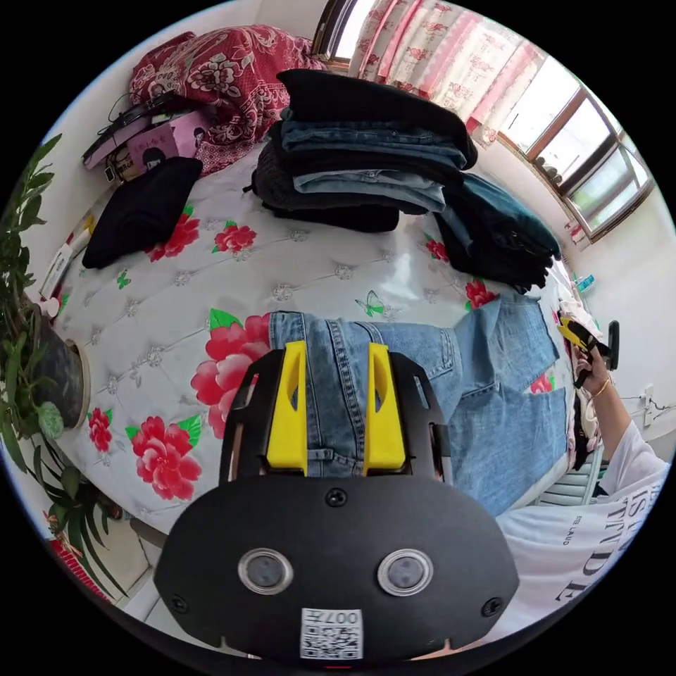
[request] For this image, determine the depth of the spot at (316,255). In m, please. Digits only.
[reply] 0.40
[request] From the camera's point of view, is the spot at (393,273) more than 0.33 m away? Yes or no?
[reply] Yes.
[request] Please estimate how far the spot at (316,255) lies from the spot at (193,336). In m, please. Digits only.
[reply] 0.29
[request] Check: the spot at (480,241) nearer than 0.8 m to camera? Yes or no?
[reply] Yes.
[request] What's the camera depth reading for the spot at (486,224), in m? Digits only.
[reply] 0.39
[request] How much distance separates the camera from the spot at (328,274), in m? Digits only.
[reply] 0.40
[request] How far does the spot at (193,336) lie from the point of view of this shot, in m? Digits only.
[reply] 0.30
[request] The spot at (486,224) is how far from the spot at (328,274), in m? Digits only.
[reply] 0.45
